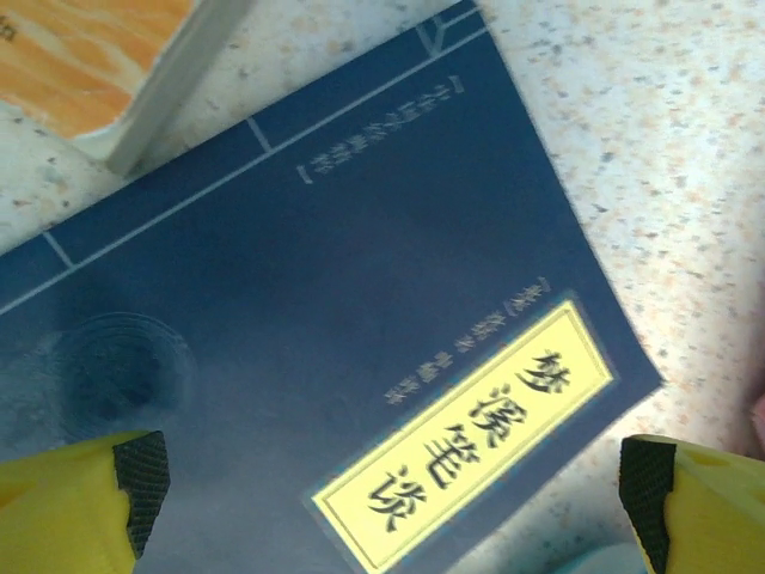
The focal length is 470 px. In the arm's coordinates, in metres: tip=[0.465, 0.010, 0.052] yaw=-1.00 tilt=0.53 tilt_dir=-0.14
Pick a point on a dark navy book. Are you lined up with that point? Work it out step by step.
Dark navy book: pixel (354, 304)
Where the gripper would land: (349, 410)
Error right in the image: about 0.001 m
Error up in the image: about 0.028 m
Image right, in the arm's axes = (cos(yaw), sin(yaw)) = (cos(-1.00), sin(-1.00)) = (0.540, -0.841)
Image up, in the arm's axes = (-sin(yaw), cos(yaw)) = (0.841, 0.540)
Move = error right * image right + error up * image up = 0.001 * (0.540, -0.841) + 0.028 * (0.841, 0.540) = (0.024, 0.014) m
Goal = tip + move = (0.465, 0.010) + (0.024, 0.014) = (0.489, 0.024) m
Distance to move = sqrt(0.024^2 + 0.014^2) = 0.028 m
Lined up (within 0.02 m)? 0.028 >= 0.02, so no
